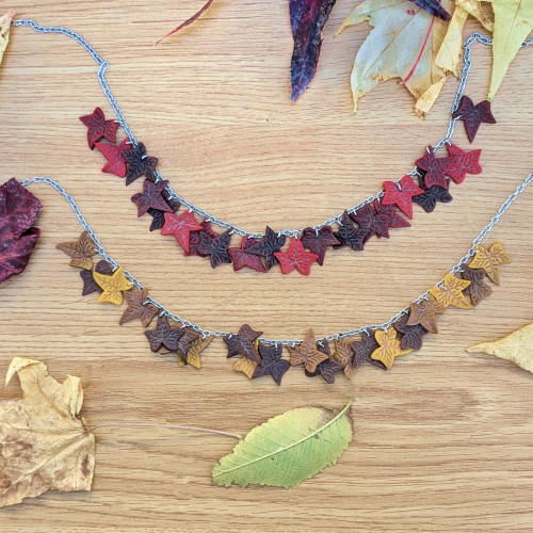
The surface at (407, 42) has a depth from the camera of 0.409 m.
The distance between the lens and the dark brown leaf charm @ (140, 164) is 0.414 m.
Relative to the camera, the leather leaf charm @ (451, 292) sits at a depth of 0.410 m.
